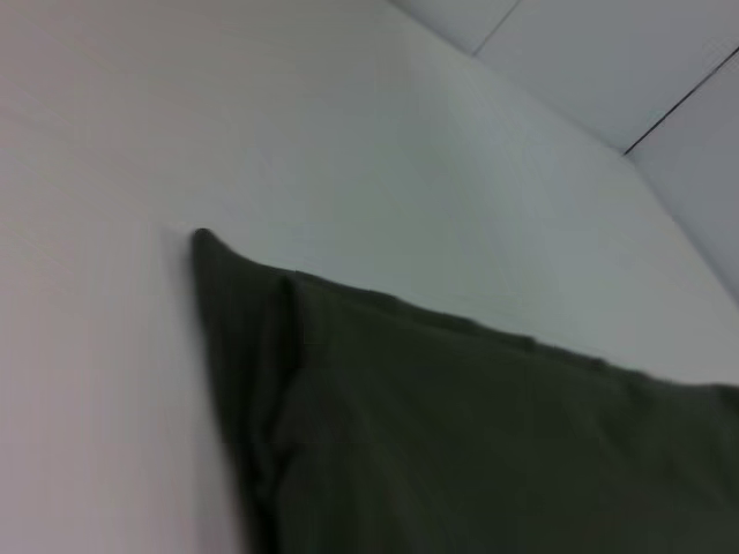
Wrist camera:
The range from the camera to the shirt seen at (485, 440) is 38.6 centimetres.
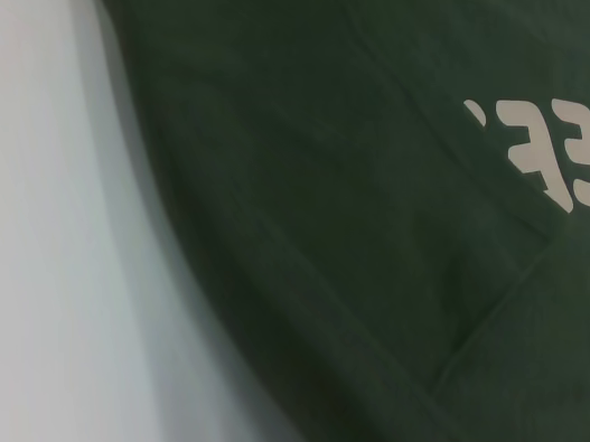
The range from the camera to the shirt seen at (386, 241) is 22.6 centimetres.
